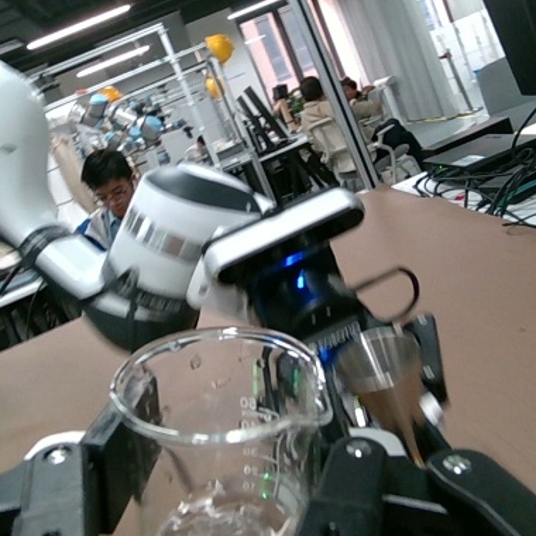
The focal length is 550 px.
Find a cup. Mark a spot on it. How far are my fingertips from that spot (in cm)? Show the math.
Where the fingertips would meet: pixel (229, 398), depth ≈ 16.4 cm
Cup: pixel (226, 408), depth ≈ 15.6 cm
Ahead = object depth - fingertip depth = 15.6 - 16.4 = -0.8 cm
Right of the fingertips ≈ -0.1 cm
Down from the fingertips ≈ 0.0 cm
Total distance = √(ahead² + right² + down²) = √((-0.8)² + (-0.1)² + 0.0²) = 0.8 cm
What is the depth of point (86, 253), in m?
0.45
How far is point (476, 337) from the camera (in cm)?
59.0
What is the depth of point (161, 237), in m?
0.39
